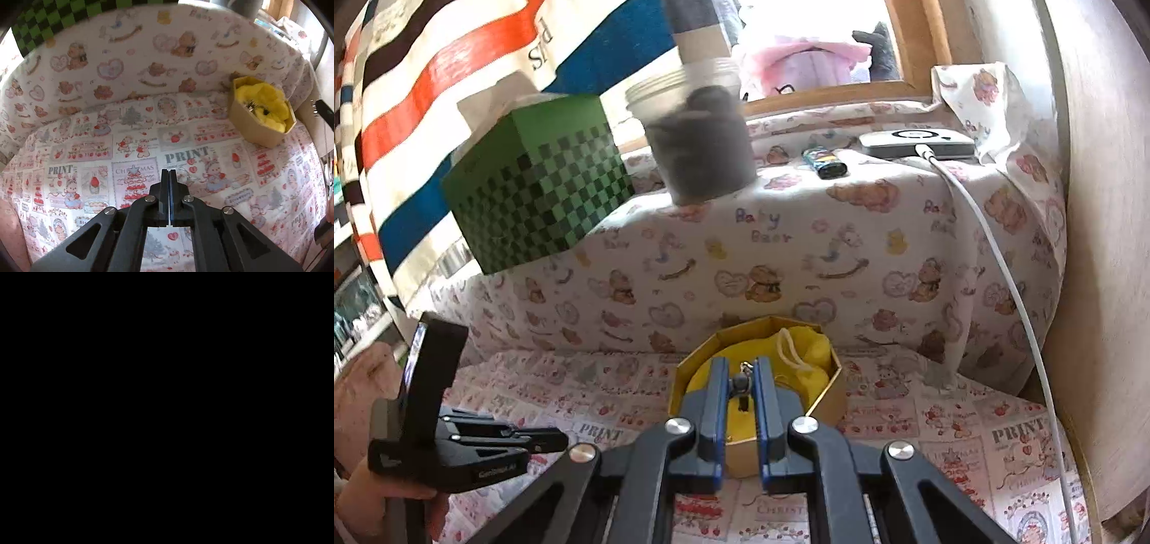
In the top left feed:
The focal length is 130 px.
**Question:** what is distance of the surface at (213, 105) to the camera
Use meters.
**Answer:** 0.189 meters

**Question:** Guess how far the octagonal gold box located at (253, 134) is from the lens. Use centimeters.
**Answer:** 14.4 centimeters

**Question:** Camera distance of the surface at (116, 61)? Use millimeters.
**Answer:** 128 millimeters

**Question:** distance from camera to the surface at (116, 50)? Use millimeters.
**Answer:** 114 millimeters

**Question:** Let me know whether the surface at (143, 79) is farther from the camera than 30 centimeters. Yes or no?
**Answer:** no

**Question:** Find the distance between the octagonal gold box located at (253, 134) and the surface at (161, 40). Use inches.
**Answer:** 6.5 inches

